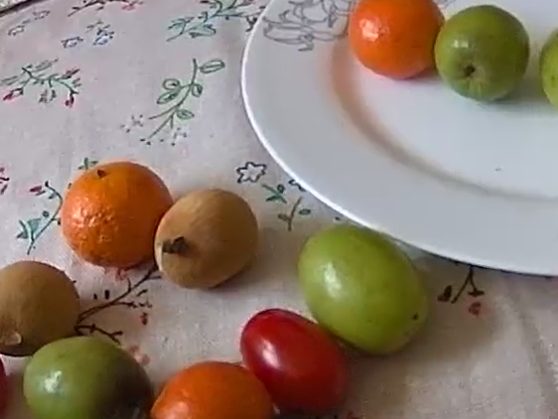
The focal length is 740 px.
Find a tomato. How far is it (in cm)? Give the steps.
Position in the image: (291, 354)
Edges: (259, 312), (333, 408)
Span in the image = sqrt((333 - 259)**2 + (408 - 312)**2) = 121 px
Physical span ~ 2.9 cm
Distance = focal length * physical span / span in the image = 740 * 2.9 / 121 = 17.7 cm
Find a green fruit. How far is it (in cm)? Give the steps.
Position in the image: (362, 287)
Edges: (311, 237), (411, 338)
Span in the image = sqrt((411 - 311)**2 + (338 - 237)**2) = 142 px
Physical span ~ 3.5 cm
Distance = focal length * physical span / span in the image = 740 * 3.5 / 142 = 18.2 cm
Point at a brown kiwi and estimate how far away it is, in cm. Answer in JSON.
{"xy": [26, 309], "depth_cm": 20.2}
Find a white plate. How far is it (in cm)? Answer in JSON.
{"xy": [511, 184], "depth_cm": 19.6}
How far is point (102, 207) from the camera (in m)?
0.21
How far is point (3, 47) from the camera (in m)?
0.35
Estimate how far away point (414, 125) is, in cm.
22.3
